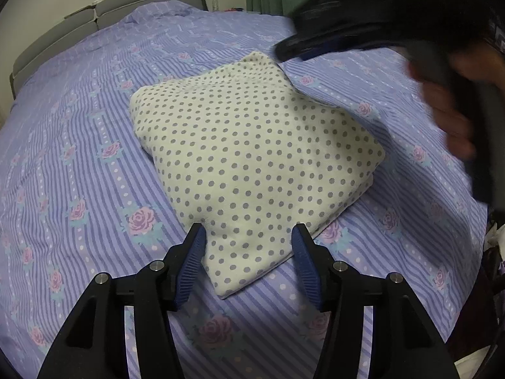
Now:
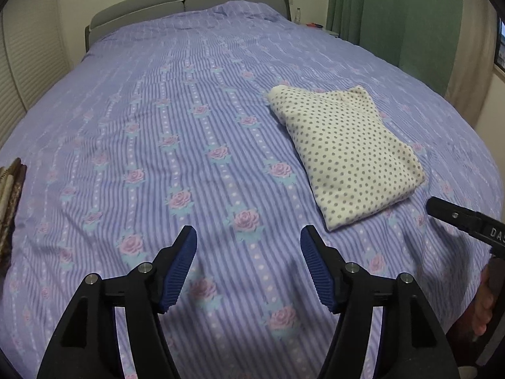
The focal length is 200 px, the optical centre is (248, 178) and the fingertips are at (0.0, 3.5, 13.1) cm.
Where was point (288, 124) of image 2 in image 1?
[143, 146]
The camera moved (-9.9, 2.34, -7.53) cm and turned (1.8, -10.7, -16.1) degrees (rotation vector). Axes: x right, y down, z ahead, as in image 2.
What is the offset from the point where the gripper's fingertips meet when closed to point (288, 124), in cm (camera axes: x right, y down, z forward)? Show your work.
Match in image 1: (143, 146)
Lens distortion: too large to triangulate
Depth by eye ≈ 23.6 cm
Right of the camera ≈ 5.0 cm
Down from the camera ≈ -6.6 cm
From the fingertips = (right, down, depth) - fingertips = (5.0, -6.6, 23.6) - (0.0, 3.5, 13.1) = (5.0, -10.1, 10.5) cm
Between the fingers? no
